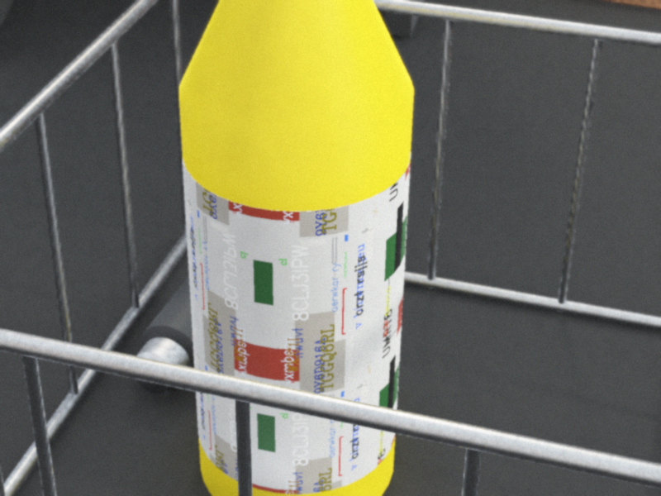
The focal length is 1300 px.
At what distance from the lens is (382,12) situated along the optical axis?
2.328 ft

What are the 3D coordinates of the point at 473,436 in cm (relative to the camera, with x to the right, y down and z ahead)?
(2.8, 3.7, 25.9)

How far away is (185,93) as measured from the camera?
13.19 inches

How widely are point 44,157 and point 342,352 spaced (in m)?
0.107

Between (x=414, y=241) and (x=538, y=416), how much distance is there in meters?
0.111

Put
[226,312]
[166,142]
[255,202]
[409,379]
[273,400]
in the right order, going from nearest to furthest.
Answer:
[273,400]
[255,202]
[226,312]
[409,379]
[166,142]

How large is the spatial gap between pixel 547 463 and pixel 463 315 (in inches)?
8.96

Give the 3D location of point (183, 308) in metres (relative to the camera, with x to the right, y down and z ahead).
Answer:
(-0.050, 0.021, 0.444)

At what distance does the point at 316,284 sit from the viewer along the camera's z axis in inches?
13.47

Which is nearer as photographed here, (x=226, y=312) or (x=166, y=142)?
(x=226, y=312)

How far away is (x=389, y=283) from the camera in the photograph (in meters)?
0.358

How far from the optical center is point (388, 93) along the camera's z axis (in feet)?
1.077

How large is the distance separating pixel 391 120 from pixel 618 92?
33.4cm

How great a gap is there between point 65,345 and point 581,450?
11.0cm

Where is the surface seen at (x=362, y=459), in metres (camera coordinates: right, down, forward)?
(0.009, 0.062, 0.386)

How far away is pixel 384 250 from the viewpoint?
34.9 cm

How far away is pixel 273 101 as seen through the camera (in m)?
0.317

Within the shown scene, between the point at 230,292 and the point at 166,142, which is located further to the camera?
the point at 166,142

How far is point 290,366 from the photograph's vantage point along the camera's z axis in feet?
1.171

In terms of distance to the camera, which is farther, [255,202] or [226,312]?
[226,312]

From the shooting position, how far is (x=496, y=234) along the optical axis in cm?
52.8

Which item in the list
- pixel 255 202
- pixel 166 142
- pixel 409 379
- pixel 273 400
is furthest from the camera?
pixel 166 142

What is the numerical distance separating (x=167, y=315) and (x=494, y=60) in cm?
28.6
